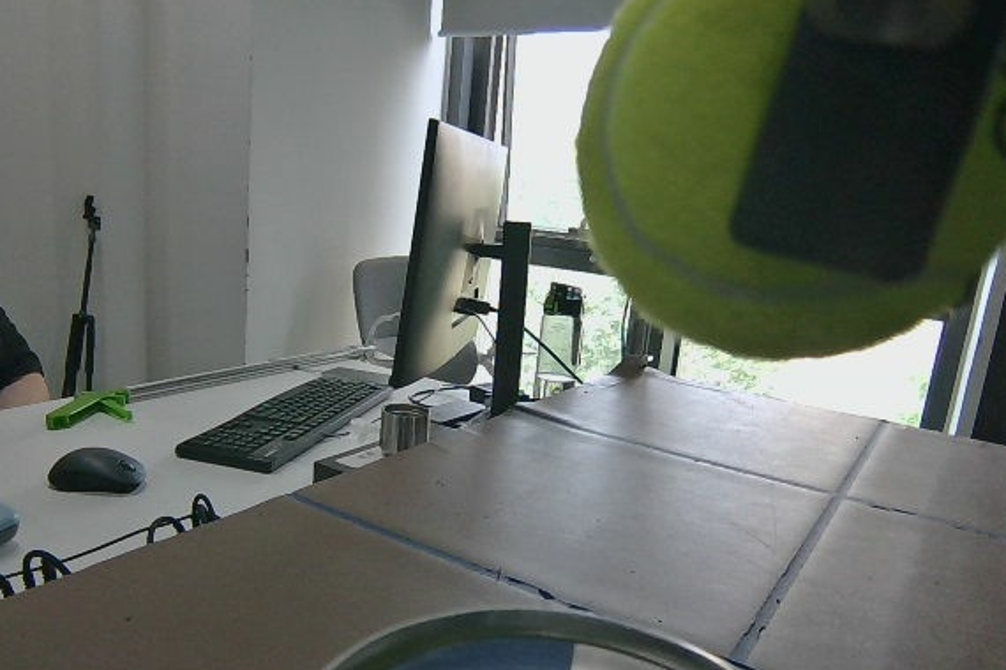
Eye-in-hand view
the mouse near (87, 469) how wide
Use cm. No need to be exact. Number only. 6
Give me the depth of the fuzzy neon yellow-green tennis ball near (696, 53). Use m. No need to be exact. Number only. 0.11
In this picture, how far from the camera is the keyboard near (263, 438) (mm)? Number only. 1134
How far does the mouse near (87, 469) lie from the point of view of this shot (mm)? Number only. 956
